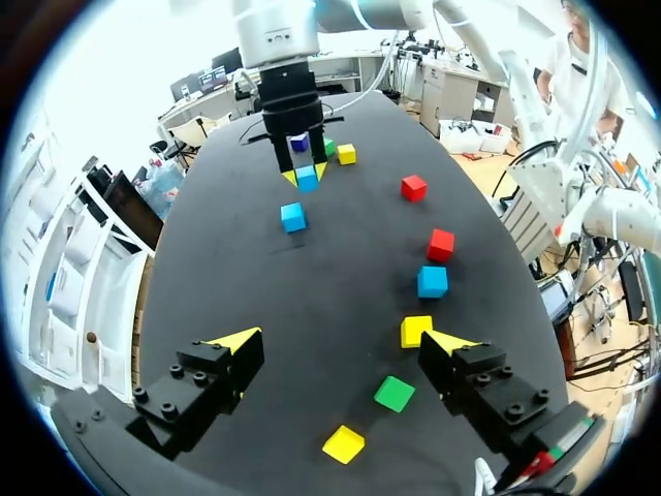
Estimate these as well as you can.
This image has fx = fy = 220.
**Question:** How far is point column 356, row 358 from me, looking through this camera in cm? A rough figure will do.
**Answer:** 23 cm

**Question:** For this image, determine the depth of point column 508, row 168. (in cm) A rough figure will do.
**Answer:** 47 cm

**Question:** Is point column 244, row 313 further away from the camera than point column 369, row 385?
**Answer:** yes

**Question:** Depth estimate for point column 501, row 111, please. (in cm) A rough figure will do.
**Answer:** 144 cm

